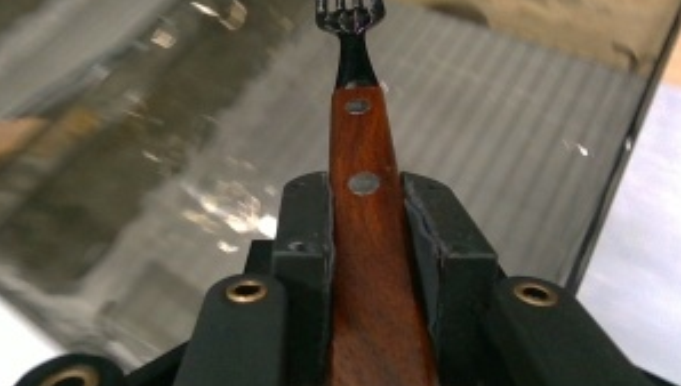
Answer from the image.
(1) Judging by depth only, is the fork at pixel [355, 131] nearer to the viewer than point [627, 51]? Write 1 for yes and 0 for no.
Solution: 1
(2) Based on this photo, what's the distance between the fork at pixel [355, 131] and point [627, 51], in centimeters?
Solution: They're about 20.6 cm apart.
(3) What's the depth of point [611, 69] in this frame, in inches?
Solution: I'd estimate 10.0 in.
